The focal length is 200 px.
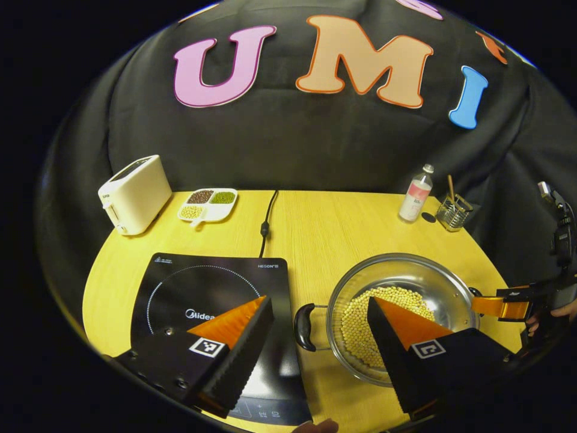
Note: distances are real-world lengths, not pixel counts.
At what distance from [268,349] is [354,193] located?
1.792 feet

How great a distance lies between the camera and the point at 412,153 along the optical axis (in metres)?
0.477

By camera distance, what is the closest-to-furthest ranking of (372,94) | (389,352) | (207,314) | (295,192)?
(389,352), (207,314), (372,94), (295,192)

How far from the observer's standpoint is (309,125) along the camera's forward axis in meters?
0.435

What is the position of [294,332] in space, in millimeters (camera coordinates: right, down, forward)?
(0, 171, 209)

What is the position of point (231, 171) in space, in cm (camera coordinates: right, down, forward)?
(-17.2, -14.9, 53.5)

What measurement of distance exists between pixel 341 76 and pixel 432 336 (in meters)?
0.526

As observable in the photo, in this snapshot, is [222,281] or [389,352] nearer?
[389,352]

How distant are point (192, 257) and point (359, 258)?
0.333 metres

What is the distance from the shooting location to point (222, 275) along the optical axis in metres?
0.286

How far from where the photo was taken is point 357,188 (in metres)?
0.586

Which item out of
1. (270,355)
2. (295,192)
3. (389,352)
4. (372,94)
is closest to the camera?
(389,352)

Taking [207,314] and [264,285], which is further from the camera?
[264,285]

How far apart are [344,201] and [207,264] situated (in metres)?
0.428

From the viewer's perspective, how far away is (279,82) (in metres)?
0.351

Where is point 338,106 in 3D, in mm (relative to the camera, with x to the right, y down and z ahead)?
(111, -310, 391)

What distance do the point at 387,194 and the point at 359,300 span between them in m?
0.479

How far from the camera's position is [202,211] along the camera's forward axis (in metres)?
0.475

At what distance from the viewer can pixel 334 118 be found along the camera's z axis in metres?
0.418

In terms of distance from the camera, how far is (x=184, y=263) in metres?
0.296

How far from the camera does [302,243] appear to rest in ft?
1.369

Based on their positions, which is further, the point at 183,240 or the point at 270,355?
the point at 183,240

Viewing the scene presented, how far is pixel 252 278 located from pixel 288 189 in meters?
0.365
